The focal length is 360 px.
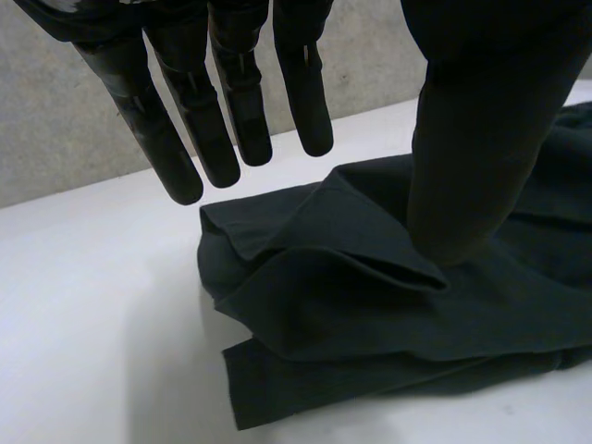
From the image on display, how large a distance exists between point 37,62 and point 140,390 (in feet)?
1.74

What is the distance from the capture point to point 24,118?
0.53 m

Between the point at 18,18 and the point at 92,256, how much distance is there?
37.6 cm

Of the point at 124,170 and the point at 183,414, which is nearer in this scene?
the point at 183,414

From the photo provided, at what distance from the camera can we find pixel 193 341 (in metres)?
0.25

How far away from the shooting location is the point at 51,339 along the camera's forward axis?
0.26 m

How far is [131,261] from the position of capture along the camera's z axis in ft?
1.16

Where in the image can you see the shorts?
(370, 315)

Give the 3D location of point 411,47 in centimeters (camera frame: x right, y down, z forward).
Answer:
(24.0, -37.2, 75.6)

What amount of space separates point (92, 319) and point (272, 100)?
51.5cm

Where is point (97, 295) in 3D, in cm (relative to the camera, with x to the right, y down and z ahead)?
(-17.1, 6.0, 30.9)

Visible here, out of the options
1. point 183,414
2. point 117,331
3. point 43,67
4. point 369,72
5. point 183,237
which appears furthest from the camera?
point 369,72

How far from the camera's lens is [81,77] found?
0.54 m

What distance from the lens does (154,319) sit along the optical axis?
0.890 ft

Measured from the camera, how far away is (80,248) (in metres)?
0.40

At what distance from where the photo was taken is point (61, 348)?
0.835 feet

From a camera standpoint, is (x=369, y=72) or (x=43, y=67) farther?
(x=369, y=72)

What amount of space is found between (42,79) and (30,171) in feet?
0.46
